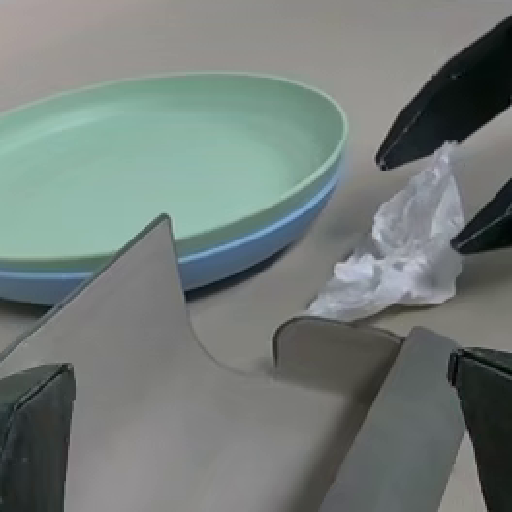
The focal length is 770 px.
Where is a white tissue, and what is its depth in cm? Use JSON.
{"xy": [408, 264], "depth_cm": 24.5}
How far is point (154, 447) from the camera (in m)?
0.203
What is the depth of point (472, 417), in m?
0.098
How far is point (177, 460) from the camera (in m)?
0.201
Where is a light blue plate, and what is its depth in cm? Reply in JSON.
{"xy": [206, 266], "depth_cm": 25.5}
